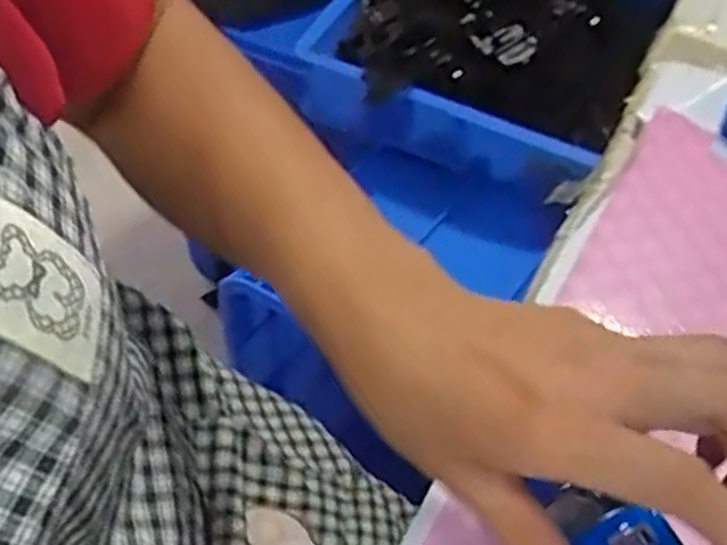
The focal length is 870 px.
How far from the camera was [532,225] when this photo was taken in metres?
0.86

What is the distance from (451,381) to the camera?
10.56 inches

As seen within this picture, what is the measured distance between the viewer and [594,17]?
0.90 meters

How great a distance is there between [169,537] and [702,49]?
0.45m

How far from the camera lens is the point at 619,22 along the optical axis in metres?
0.89

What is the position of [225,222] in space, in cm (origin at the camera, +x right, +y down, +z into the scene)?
(-5.3, -1.9, 34.9)

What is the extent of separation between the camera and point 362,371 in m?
0.29

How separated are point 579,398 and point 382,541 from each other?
0.32 m

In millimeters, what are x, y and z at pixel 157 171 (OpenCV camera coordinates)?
(-87, -42, 389)

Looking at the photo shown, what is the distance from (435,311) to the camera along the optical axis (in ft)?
0.93

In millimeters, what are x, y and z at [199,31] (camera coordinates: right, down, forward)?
(-73, -108, 416)

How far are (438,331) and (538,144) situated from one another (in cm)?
56.2

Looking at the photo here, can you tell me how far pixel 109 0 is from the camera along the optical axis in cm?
34.9

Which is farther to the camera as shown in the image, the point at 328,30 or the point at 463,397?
the point at 328,30

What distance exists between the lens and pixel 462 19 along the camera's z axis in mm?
896

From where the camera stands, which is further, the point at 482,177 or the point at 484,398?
the point at 482,177

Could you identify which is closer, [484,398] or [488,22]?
[484,398]

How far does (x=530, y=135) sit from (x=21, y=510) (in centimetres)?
63.8

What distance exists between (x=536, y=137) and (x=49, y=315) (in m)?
0.61

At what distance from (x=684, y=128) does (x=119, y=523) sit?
0.38 m

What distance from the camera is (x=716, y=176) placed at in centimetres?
48.5
